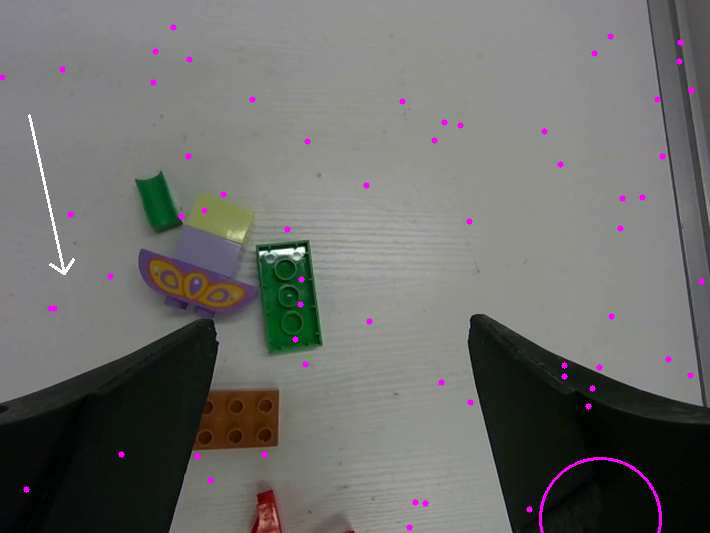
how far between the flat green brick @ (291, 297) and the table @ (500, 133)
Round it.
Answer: approx. 19 cm
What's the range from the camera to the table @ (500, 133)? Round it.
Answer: approx. 32 cm
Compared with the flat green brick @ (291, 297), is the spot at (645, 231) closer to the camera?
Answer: no
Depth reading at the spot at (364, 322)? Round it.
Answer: approx. 28 cm
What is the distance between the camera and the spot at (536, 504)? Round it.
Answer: approx. 9 cm
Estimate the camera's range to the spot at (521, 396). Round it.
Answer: approx. 10 cm
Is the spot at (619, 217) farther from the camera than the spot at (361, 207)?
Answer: yes
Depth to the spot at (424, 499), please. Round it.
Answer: approx. 27 cm
